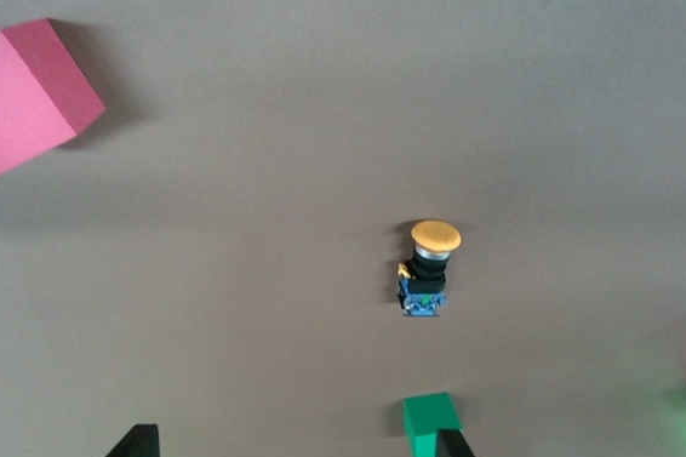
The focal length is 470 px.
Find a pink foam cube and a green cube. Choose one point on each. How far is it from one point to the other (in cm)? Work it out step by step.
Pink foam cube: at (15, 96), depth ≈ 25.0 cm
Green cube: at (429, 413), depth ≈ 48.7 cm
Offset in the image plane ≈ 36.4 cm
Depth offset = 48.7 - 25.0 = 23.7 cm
Distance = sqrt(offset in the image plane^2 + depth offset^2) = sqrt(36.4^2 + 23.7^2) = 43.4 cm
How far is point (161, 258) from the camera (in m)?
0.381
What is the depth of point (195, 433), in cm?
50.4
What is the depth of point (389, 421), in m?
0.523
